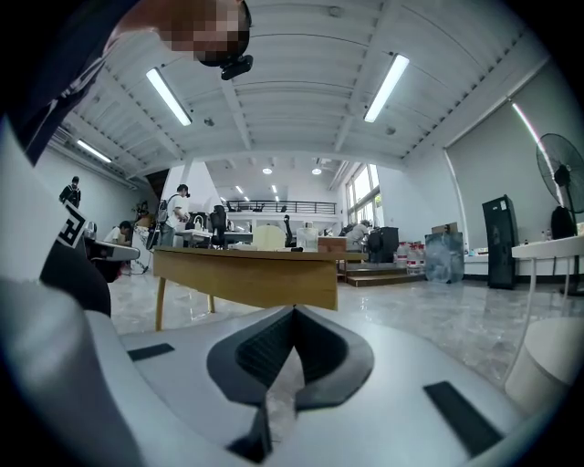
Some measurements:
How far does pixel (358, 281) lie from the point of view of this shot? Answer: It's roughly 1.87 metres from the lens.
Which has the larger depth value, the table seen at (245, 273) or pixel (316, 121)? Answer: My answer is pixel (316, 121).
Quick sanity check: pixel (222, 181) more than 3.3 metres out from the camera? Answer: yes
